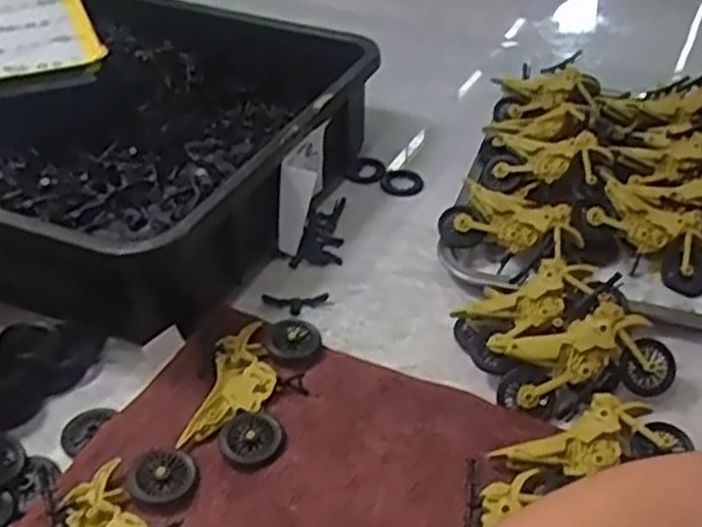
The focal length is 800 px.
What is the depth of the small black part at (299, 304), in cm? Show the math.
Edge pixels: (261, 299), (329, 297)
Actual size ≈ 5.1 cm
Size in pixels = √((329 - 261)² + (299 - 297)²) = 68 px
Depth = focal length · actual size / size in pixels = 800 · 5.1 / 68 = 60.0 cm
